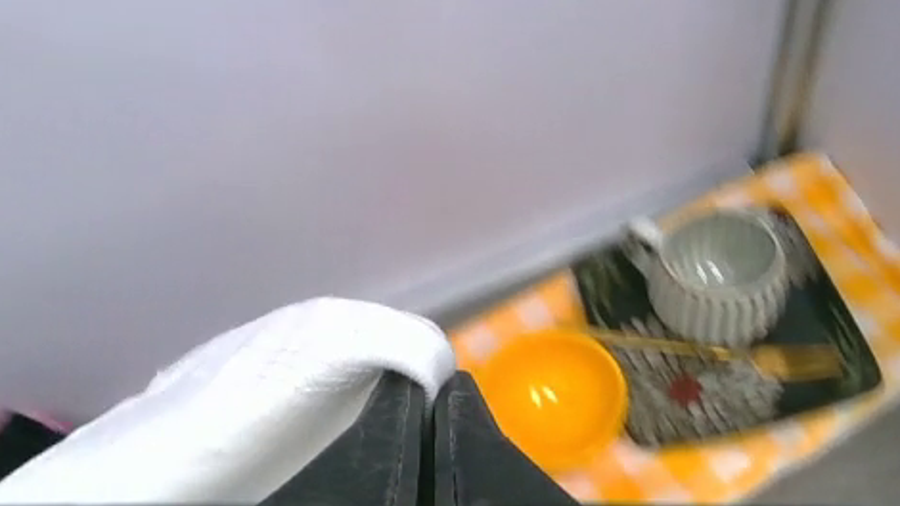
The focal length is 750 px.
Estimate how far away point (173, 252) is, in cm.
58.3
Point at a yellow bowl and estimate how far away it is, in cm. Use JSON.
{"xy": [552, 390], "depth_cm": 58.5}
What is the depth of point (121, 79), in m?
0.464
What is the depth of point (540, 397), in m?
0.586
